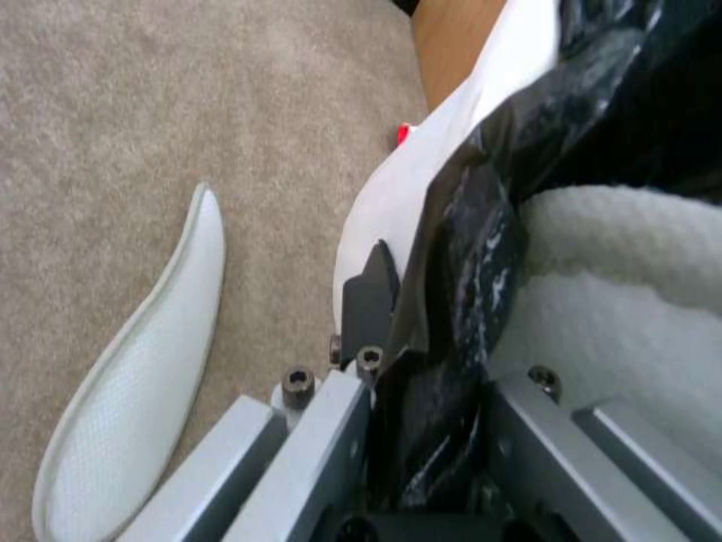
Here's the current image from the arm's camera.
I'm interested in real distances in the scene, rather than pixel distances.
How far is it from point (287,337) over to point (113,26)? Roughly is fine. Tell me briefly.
Around 37 cm, point to point.
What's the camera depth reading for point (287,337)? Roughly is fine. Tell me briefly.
Roughly 43 cm.
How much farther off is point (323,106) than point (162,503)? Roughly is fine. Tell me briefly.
Roughly 56 cm.
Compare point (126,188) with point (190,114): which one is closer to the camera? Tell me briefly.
Should be point (126,188).
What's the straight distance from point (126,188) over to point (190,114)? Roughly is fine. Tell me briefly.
That's roughly 12 cm.
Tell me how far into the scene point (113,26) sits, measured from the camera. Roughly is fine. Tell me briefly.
The depth is 47 cm.
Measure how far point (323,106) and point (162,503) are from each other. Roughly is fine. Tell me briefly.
Roughly 61 cm in a straight line.
